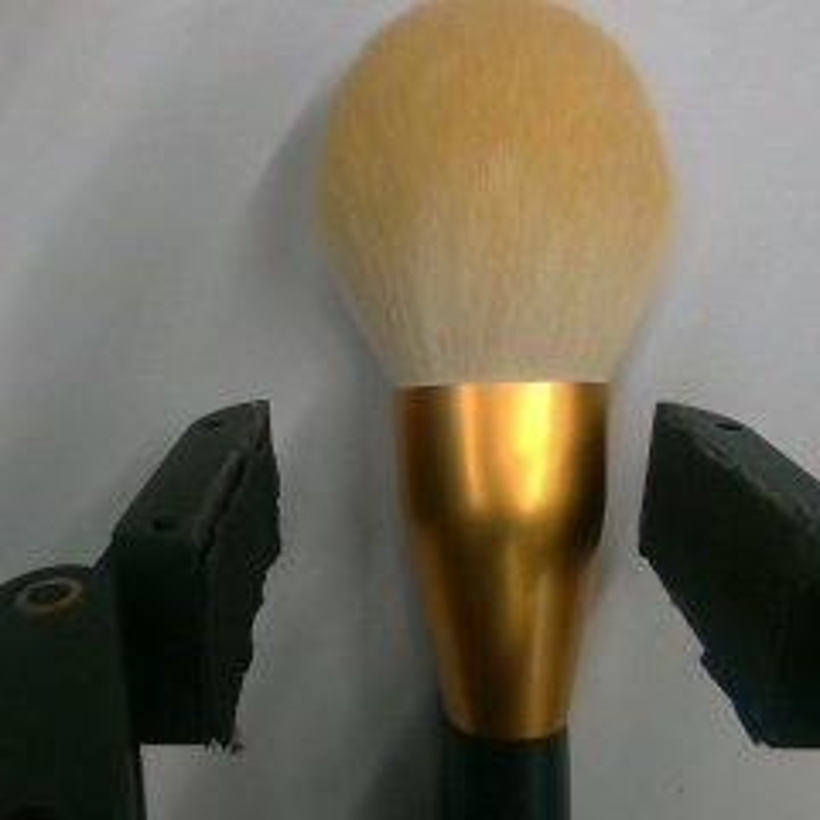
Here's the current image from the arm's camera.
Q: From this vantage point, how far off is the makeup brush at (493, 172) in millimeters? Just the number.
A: 84
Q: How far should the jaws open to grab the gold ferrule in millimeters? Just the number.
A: 23
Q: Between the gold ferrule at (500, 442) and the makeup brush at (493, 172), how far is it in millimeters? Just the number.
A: 32
